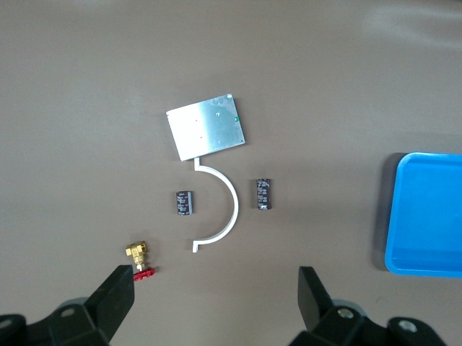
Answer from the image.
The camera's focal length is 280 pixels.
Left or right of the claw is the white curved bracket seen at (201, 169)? Left.
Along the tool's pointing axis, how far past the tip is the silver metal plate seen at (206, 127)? 38.4 centimeters.
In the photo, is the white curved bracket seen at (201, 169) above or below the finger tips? Above.
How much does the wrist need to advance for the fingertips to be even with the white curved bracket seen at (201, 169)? 40.2 centimeters.
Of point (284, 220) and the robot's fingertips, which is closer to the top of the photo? Point (284, 220).
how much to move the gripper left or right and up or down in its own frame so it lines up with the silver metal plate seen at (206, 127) Left 4.3 centimeters, up 12.1 centimeters.
